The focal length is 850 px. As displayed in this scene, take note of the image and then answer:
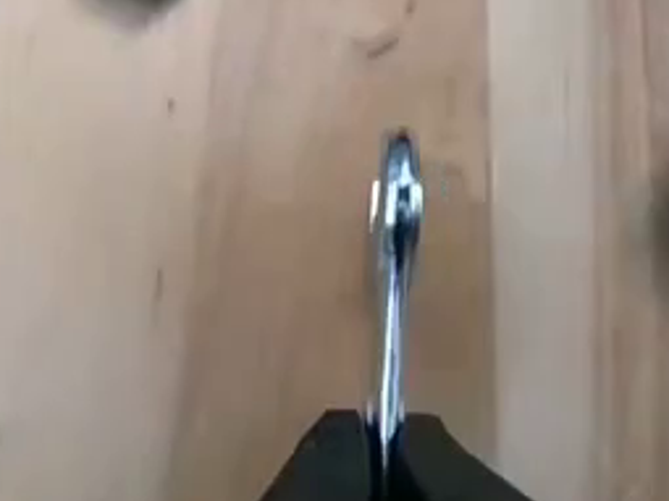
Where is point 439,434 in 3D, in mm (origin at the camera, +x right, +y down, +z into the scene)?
(12, 21, 96)

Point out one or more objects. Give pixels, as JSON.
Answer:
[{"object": "slim silver wrench", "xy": [392, 274]}]

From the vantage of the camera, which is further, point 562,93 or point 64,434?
point 562,93

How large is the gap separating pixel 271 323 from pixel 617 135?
0.207 ft

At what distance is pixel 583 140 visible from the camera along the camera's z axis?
0.442 ft

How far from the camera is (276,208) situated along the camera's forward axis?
0.123 metres

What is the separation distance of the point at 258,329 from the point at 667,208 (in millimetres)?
66

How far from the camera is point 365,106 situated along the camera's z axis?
13.1cm

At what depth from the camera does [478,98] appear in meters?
0.135

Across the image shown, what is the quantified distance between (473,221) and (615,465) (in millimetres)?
40

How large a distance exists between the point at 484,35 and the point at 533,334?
49 mm

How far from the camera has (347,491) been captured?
3.09 inches

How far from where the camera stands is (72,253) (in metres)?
0.117

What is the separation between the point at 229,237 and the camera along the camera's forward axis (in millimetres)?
121

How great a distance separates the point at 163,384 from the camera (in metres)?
0.113

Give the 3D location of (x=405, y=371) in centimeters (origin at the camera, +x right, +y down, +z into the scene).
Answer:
(1.0, 1.7, 11.8)

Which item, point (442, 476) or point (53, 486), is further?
point (53, 486)

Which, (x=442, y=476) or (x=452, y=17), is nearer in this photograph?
(x=442, y=476)
